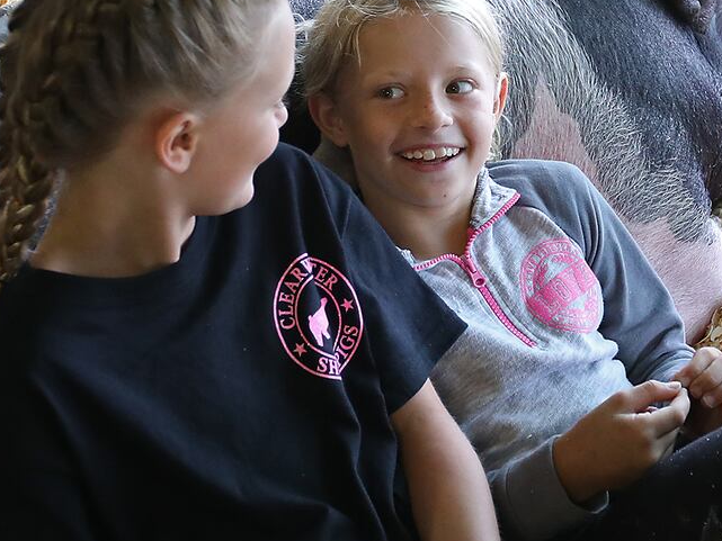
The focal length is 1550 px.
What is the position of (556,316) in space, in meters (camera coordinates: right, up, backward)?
(0.21, -0.05, -1.67)

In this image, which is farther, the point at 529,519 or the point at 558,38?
the point at 558,38

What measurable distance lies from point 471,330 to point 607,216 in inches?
11.0

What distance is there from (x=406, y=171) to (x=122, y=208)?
0.43 m

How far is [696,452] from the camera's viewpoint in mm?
1463

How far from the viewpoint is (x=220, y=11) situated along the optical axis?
50.1 inches

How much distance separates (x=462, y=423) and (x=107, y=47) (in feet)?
1.96

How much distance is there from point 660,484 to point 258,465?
39 centimetres

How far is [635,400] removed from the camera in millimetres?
1488

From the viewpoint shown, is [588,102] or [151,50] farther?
[588,102]

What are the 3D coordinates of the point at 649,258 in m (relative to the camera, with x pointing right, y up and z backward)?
(0.42, 0.02, -2.27)

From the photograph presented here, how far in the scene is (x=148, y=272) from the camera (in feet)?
4.49

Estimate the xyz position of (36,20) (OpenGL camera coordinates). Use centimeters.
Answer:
(-27, 20, -128)

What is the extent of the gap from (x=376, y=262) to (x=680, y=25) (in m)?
1.13

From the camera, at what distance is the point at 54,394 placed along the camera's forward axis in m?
1.29

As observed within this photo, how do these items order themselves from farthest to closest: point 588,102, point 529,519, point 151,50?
point 588,102, point 529,519, point 151,50

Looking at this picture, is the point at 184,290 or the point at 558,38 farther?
the point at 558,38

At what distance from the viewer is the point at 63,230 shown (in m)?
1.34

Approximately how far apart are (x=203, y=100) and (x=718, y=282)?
3.95 feet

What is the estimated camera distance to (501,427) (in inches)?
63.5

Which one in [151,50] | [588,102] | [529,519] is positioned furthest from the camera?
[588,102]

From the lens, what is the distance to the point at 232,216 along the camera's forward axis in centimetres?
145

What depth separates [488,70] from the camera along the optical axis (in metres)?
1.71
